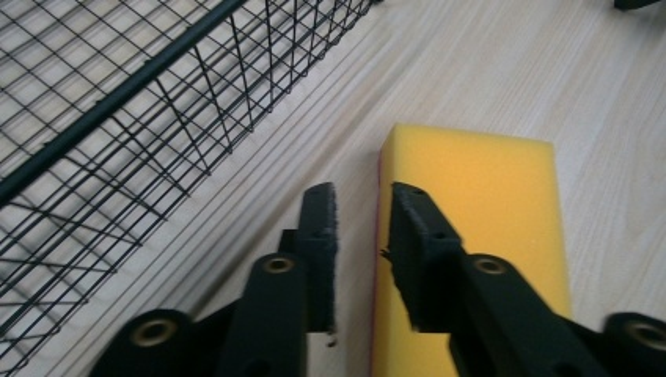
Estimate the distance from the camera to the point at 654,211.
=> That's 17.9 centimeters.
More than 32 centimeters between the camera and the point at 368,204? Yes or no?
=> No.
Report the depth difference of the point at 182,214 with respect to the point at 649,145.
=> My estimate is -4.6 centimeters.
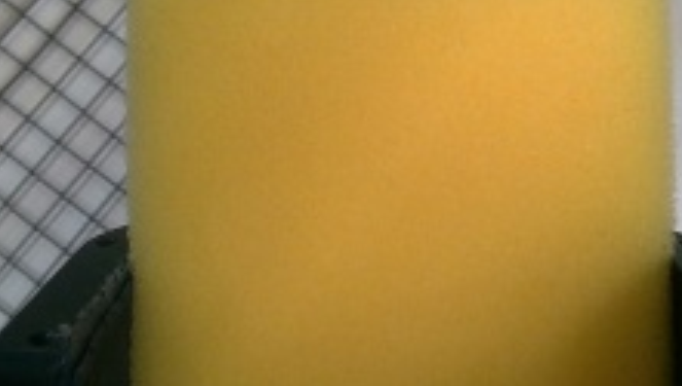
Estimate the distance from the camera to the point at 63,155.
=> That's 21.9 centimeters.
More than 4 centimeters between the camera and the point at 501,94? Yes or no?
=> Yes.
